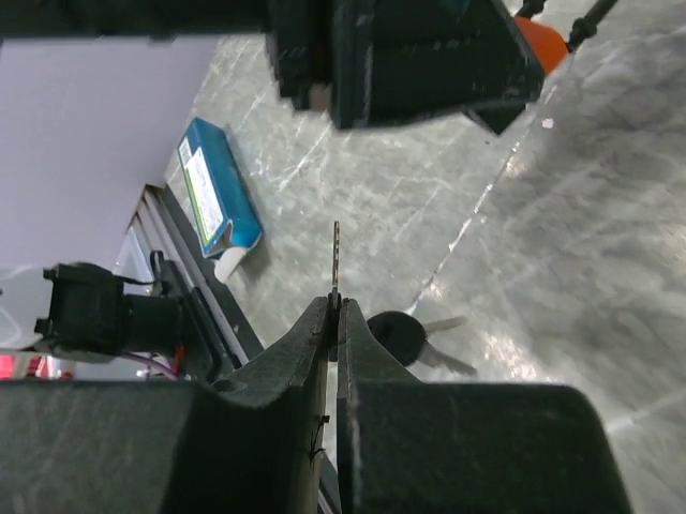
(1) Estimate the camera's range to the point at column 233, row 93.
Solution: 20.4 inches
(2) Based on this photo, what's the distance between the point at column 644, row 387 and the point at column 196, row 126?
Solution: 18.7 inches
(3) Tell me if the point at column 644, row 387 is farther away than the point at column 449, row 366.
Solution: no
(4) Which is the more faraway one, the point at column 196, row 126 or the point at column 593, row 349?
Solution: the point at column 196, row 126
(5) What is the direct line distance between the point at column 449, row 366 and the point at column 474, row 32?
Solution: 6.8 inches
(6) Which is closer: the point at column 80, row 336, the point at column 474, row 32?
Solution: the point at column 474, row 32
(7) Calculate the distance from the point at column 233, row 93 to the point at column 80, row 336.
Solution: 12.7 inches
